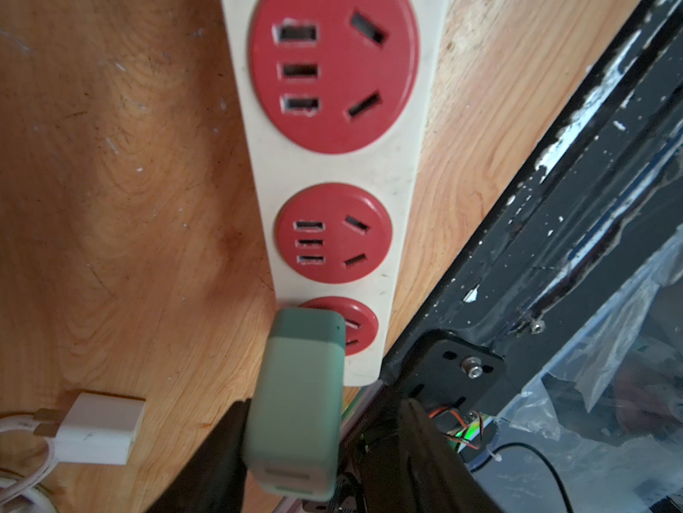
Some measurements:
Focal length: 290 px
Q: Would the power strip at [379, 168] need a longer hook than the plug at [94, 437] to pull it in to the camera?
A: No
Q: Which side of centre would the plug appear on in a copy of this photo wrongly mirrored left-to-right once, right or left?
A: Right
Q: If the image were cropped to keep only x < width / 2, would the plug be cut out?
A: No
